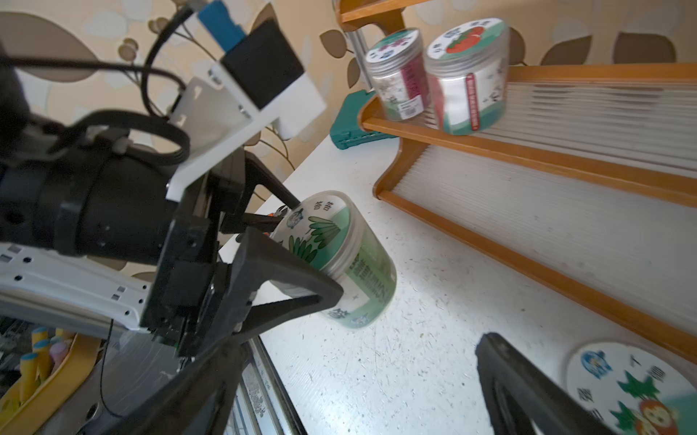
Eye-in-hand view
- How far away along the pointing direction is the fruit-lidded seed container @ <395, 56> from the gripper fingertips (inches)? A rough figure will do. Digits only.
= 12
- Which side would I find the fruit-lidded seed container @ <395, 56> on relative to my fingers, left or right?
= right
